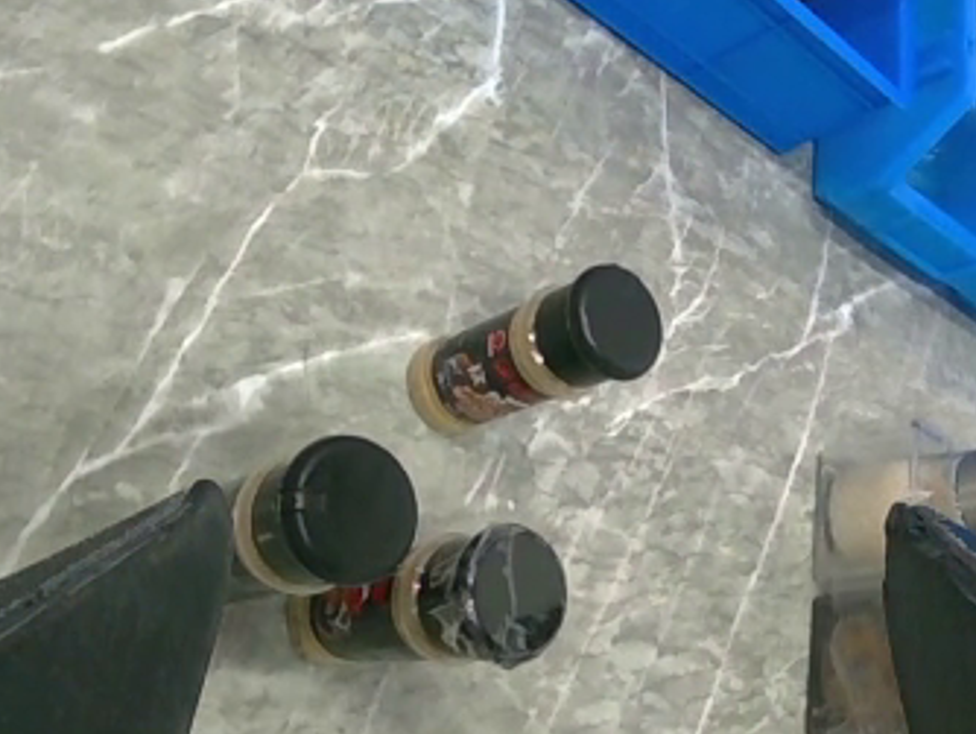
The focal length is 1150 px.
In the direction the gripper is pointing, how far off is the dark-lidded jar at (580, 334)? (in meters) Just the number.
Answer:
0.175
